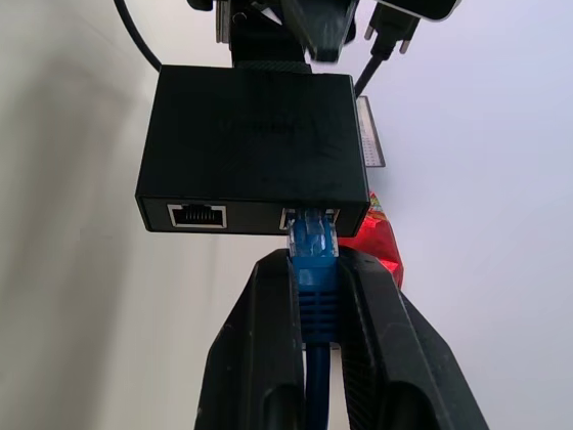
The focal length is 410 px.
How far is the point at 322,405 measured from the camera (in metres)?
0.077

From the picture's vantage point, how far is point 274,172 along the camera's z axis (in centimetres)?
10.2

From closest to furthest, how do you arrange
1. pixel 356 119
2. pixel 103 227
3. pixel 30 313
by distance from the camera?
pixel 356 119 < pixel 30 313 < pixel 103 227

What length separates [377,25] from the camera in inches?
6.72

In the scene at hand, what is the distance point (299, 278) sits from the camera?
0.294 feet

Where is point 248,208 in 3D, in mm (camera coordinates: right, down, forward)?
(-10, -2, 100)

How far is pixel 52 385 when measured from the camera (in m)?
0.153

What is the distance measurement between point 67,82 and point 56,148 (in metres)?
0.049

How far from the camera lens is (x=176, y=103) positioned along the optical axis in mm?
111

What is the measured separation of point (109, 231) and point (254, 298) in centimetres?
16.3

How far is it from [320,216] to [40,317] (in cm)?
12.9

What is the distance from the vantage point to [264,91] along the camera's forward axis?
0.385 ft

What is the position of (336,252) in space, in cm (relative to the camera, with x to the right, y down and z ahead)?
(1.2, 0.9, 9.5)

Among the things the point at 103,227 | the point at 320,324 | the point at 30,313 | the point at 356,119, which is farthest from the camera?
the point at 103,227

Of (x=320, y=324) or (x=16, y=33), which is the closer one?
(x=320, y=324)

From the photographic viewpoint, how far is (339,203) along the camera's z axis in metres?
0.099

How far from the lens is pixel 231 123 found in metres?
0.109

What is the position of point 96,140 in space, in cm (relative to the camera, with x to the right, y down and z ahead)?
(-10.9, -4.3, 22.7)

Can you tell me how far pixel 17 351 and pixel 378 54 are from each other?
19.0 centimetres

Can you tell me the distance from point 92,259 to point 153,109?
0.114 m

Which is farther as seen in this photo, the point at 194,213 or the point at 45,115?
the point at 45,115

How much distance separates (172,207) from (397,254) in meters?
0.363
